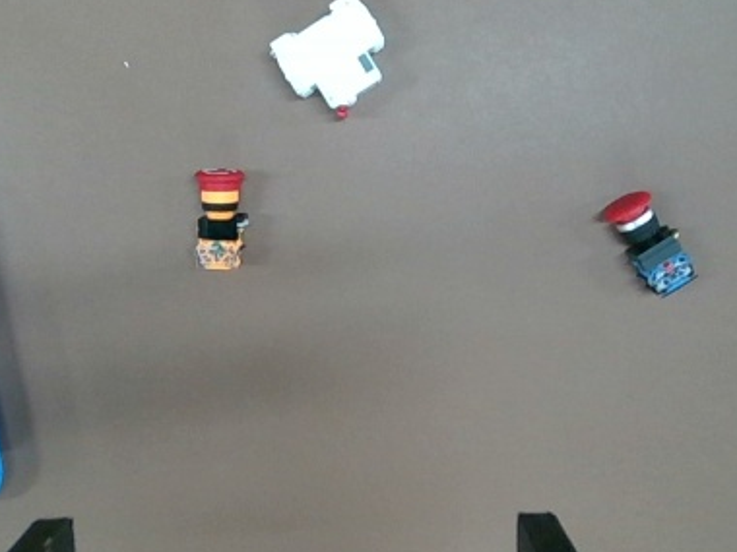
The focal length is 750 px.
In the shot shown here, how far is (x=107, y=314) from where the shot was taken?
62.1cm

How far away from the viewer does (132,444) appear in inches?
25.16

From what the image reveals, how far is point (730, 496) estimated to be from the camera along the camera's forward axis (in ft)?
2.08

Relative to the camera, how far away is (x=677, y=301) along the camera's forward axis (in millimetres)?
608

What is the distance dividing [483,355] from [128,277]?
29.9 centimetres

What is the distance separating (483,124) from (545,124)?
0.158 feet

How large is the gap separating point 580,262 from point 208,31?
0.35m

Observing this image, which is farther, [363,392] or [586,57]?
[363,392]

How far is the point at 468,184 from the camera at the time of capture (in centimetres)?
59.7

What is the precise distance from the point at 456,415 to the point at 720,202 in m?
0.27

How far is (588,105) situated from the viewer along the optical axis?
58.5 centimetres

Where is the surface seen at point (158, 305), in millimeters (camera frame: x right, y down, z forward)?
(-175, 24, 618)

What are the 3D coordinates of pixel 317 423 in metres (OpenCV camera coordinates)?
(-0.043, 0.123, 0.632)

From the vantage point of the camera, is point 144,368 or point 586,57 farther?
point 144,368

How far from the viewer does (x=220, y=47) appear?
0.58 m

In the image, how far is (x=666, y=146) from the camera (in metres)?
0.59

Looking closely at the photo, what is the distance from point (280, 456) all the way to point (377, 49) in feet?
1.12

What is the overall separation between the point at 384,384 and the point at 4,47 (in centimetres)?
41.2

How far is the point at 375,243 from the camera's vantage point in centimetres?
60.6

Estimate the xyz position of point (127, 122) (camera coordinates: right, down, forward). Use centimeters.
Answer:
(-19.4, -12.3, 59.4)

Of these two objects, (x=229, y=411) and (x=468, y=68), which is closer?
(x=468, y=68)
